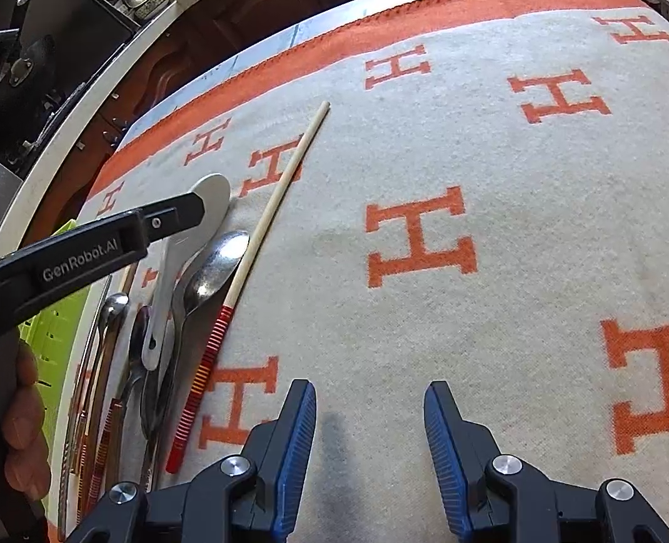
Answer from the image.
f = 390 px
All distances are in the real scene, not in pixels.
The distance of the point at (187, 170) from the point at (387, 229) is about 21.6 centimetres.
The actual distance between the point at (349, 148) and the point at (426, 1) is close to 20.0 centimetres.
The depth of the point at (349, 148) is 21.3 centimetres.
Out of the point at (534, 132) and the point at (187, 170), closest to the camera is the point at (534, 132).
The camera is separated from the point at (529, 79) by 17.7 centimetres.
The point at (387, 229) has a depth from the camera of 17.0 centimetres.
